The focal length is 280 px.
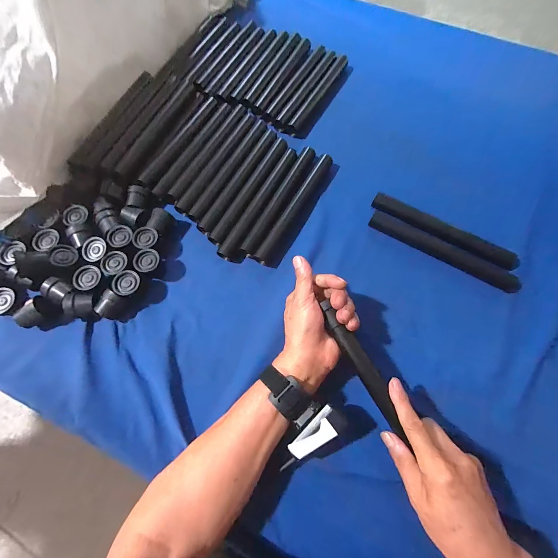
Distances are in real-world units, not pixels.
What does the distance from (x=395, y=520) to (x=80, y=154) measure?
0.659 metres

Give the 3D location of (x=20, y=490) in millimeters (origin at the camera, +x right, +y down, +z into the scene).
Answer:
(-859, 705, 923)

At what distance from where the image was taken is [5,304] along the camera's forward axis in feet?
1.209

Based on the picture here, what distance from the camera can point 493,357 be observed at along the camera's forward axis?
0.375 meters

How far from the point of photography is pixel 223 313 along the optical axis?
1.301ft

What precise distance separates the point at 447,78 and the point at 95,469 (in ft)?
5.096

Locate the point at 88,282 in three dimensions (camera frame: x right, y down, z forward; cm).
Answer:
(-25.8, 0.5, 37.6)

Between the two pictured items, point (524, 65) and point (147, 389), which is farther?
point (524, 65)

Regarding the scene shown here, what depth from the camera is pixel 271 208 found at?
441mm

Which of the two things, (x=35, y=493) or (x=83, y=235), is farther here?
(x=35, y=493)

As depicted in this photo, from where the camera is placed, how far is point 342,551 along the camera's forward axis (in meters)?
0.306

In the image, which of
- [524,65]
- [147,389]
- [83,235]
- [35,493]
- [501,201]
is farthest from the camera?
[35,493]

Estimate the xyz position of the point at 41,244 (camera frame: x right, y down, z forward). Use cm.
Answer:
(-33.8, -4.9, 39.4)

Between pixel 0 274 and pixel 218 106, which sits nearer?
pixel 0 274

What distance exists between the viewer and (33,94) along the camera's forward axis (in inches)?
14.17

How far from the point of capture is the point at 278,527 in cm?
31.2

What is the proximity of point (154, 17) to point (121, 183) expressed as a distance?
12.39 inches

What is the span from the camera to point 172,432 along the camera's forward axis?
1.101 feet

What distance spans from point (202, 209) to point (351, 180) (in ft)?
0.865

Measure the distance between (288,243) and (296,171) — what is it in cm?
13.3

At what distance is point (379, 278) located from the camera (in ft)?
1.371

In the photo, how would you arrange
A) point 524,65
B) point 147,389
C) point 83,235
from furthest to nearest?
point 524,65 → point 83,235 → point 147,389

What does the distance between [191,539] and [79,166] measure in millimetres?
510
